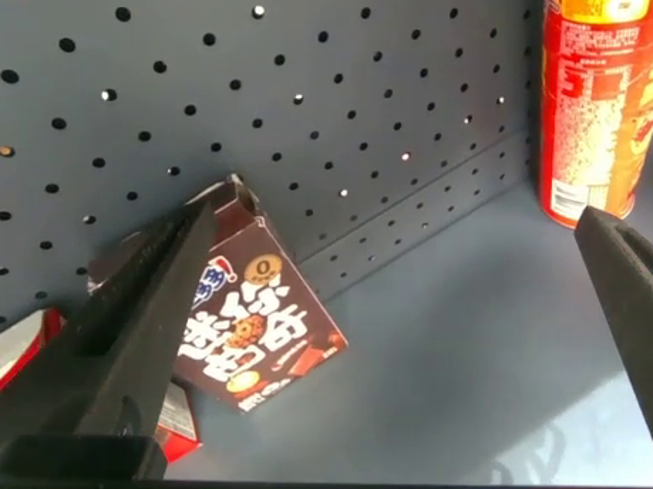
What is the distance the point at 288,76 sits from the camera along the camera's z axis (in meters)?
0.249

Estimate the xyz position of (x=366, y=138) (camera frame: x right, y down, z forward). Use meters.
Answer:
(0.026, -0.067, 0.296)

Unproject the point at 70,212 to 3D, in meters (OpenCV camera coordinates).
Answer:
(-0.131, -0.017, 0.251)

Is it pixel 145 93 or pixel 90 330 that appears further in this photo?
pixel 145 93

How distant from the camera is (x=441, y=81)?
29.0 centimetres

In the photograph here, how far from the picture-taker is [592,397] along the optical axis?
27.4cm

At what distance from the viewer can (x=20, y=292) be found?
270 mm

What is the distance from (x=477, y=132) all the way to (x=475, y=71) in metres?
0.048

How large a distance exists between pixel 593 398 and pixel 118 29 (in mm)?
318

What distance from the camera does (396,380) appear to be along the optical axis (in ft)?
1.064

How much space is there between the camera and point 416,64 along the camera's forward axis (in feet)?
0.903

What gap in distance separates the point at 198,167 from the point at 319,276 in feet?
0.451

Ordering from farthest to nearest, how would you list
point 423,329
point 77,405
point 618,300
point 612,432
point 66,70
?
1. point 423,329
2. point 612,432
3. point 66,70
4. point 618,300
5. point 77,405

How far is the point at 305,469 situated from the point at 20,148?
0.244m

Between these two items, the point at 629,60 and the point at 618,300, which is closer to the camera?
the point at 618,300

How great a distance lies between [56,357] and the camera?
7.9 centimetres

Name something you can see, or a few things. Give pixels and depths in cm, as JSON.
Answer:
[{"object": "brown snack box", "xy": [252, 326], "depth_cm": 29.0}]

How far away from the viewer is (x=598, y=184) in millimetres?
303
